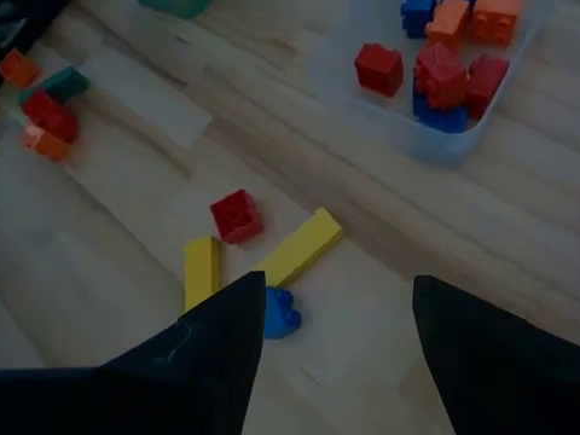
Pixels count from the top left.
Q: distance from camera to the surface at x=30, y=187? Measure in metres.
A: 0.43
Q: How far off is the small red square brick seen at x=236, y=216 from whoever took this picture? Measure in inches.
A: 13
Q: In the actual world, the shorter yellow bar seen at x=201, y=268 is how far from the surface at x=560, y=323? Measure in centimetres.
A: 25
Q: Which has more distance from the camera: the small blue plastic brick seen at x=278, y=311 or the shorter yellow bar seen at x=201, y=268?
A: shorter yellow bar
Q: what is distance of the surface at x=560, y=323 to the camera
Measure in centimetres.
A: 24
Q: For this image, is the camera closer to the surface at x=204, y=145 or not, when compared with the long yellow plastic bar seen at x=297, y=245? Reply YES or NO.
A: NO
